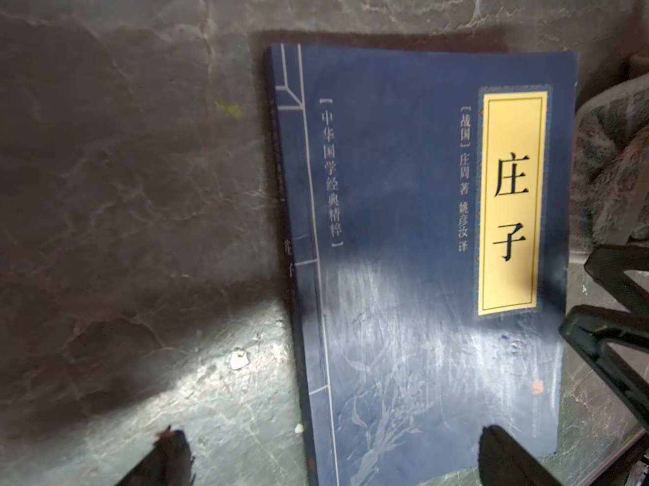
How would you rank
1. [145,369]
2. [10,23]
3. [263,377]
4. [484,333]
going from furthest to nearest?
[484,333], [263,377], [145,369], [10,23]

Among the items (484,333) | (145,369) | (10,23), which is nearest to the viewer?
(10,23)

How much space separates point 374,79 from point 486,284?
0.325ft

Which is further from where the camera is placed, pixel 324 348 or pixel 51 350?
pixel 324 348

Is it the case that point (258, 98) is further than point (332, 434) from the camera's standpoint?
No

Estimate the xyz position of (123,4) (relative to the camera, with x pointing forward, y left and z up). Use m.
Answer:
(0.096, 0.055, 0.061)

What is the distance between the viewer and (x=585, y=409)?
0.914 ft

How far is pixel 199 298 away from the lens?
0.116 meters

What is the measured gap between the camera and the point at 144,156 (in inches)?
4.05

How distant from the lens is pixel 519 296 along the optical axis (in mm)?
157

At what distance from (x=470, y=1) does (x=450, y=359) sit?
0.510ft

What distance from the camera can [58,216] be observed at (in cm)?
9.5

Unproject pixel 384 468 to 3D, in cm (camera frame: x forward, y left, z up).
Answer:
(15.4, -2.9, -10.1)

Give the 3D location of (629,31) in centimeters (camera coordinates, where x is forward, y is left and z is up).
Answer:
(22.1, -20.5, 13.3)

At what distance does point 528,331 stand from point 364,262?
0.318 ft

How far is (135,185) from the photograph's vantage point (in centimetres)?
10.3

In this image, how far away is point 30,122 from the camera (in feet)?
0.296

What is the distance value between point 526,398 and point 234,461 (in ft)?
0.476

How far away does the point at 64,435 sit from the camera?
0.336ft

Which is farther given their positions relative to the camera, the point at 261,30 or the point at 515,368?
the point at 515,368

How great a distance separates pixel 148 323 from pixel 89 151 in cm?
5.1

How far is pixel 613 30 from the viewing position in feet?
0.697

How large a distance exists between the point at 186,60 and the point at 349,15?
0.063 meters
